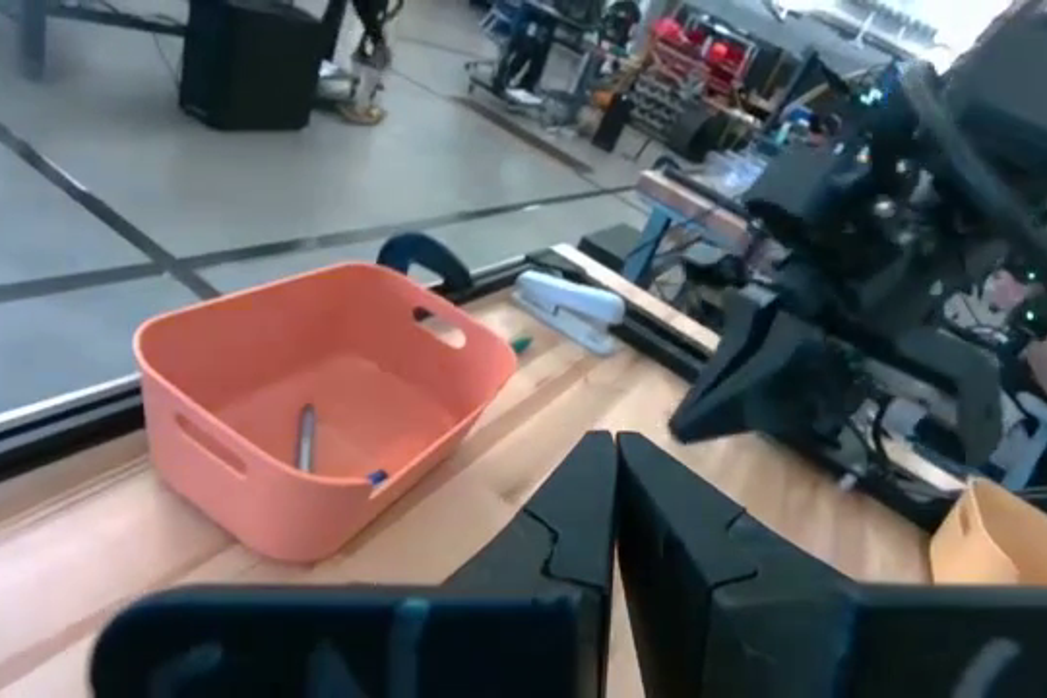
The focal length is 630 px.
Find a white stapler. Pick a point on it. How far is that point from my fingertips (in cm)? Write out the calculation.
Where the fingertips would meet: at (624, 464), depth ~ 11.0 cm
White stapler: at (576, 309), depth ~ 66.9 cm
Forward = object depth - fingertip depth = 66.9 - 11.0 = 55.9 cm
Right of the fingertips ~ 0.1 cm
Down from the fingertips ~ -6.7 cm
Distance = sqrt(forward**2 + right**2 + down**2) = sqrt(55.9**2 + 0.1**2 + (-6.7)**2) = 56.3 cm
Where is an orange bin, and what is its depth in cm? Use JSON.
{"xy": [315, 340], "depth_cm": 44.3}
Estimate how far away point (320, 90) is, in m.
3.840
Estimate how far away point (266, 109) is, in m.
3.117
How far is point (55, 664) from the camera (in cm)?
24.8
